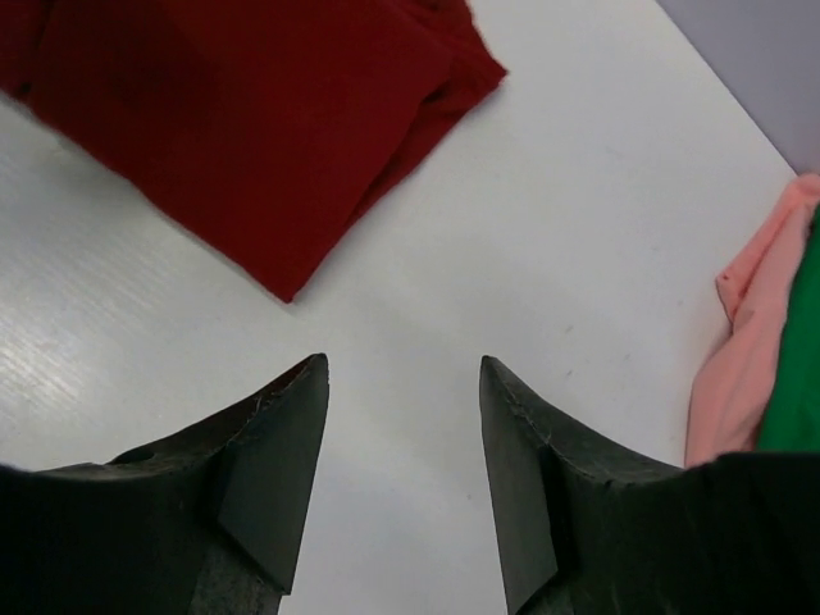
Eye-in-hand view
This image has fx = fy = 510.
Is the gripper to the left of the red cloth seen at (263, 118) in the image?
No
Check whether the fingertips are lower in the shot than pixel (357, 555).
No
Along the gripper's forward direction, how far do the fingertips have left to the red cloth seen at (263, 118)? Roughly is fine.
0.22 meters
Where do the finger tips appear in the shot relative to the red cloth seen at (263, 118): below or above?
Below
